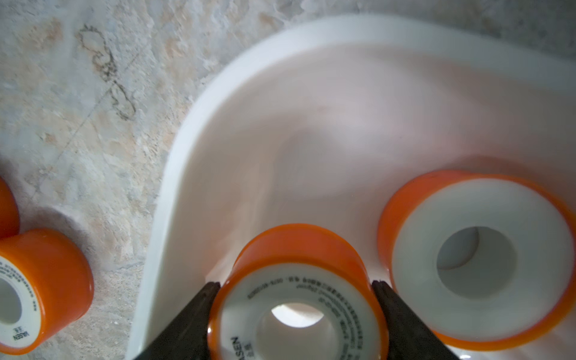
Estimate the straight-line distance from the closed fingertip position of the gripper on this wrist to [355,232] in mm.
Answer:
43

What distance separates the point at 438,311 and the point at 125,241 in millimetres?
189

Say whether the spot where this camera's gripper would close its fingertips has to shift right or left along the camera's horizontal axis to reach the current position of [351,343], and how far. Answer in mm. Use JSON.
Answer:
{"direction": "right", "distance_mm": 19}

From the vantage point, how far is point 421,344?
0.205ft

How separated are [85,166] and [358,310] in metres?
0.18

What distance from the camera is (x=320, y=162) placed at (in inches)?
4.13

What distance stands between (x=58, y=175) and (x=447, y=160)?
0.787 feet

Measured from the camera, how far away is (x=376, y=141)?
99mm

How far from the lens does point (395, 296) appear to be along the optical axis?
0.261 ft

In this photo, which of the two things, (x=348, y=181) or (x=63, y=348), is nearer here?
(x=348, y=181)

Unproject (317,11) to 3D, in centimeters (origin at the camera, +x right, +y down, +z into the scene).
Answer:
(1.3, -8.0, 10.4)

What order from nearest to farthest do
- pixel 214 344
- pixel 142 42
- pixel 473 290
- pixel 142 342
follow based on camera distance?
pixel 214 344 → pixel 473 290 → pixel 142 42 → pixel 142 342

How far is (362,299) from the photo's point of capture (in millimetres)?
66

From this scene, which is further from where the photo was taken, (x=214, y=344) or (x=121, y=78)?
(x=121, y=78)

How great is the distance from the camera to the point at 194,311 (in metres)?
0.07

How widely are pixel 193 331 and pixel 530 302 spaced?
0.433ft

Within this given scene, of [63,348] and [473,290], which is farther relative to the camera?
[63,348]

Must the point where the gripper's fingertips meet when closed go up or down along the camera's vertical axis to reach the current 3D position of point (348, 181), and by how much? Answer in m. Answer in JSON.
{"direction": "up", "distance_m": 0.049}

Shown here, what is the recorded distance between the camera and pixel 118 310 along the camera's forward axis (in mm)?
149

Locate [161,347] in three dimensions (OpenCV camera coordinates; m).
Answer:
(-0.040, 0.048, 0.061)

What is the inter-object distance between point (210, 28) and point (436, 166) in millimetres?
139

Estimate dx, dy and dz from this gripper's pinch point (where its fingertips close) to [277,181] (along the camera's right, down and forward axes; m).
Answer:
(-0.009, -0.049, 0.016)

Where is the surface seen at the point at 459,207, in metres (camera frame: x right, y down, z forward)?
(0.067, 0.011, 0.082)

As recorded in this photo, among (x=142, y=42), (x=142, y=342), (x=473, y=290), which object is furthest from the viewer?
(x=142, y=342)

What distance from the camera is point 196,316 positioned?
70 mm

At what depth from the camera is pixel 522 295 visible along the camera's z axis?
0.08 m

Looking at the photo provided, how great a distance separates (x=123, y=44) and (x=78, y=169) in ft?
0.27
